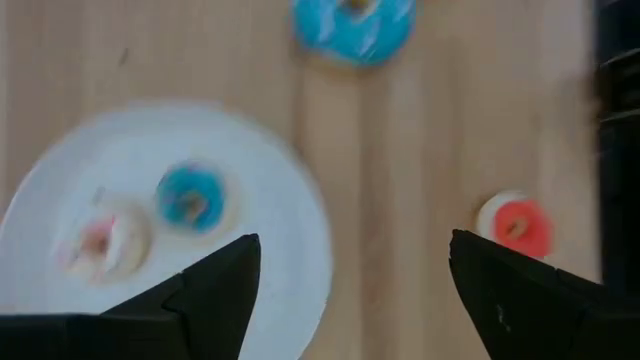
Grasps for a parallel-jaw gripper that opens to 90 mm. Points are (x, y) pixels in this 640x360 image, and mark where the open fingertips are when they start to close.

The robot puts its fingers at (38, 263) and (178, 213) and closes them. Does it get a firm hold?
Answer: No

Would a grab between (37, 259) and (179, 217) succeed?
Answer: No

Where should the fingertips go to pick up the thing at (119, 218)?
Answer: [[101, 187], [121, 296]]

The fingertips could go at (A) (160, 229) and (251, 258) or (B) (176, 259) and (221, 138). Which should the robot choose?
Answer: B

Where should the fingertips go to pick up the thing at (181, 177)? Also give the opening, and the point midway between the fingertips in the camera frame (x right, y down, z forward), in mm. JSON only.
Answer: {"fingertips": [[200, 151], [200, 248]], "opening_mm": 64, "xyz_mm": [-81, 11, 213]}

